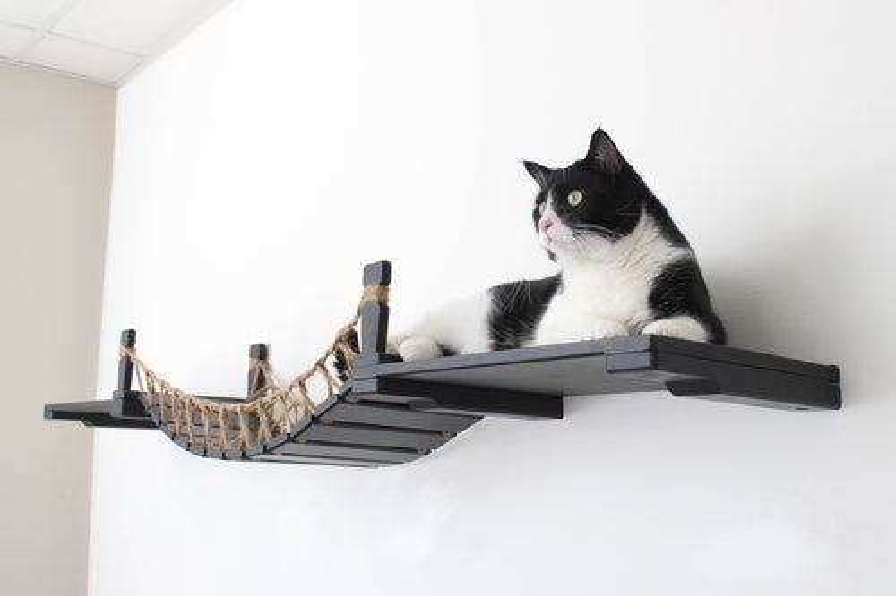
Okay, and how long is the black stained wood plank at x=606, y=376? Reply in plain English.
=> I make the black stained wood plank at x=606, y=376 about 1.5 feet.
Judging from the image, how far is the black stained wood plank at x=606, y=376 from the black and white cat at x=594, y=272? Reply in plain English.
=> Somewhere around 0.3 feet.
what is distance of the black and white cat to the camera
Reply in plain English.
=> I'd estimate 4.2 feet.
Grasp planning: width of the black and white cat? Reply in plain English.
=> Approximately 0.6 feet.
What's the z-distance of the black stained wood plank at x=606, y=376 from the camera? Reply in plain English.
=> I'd say 4.3 feet.
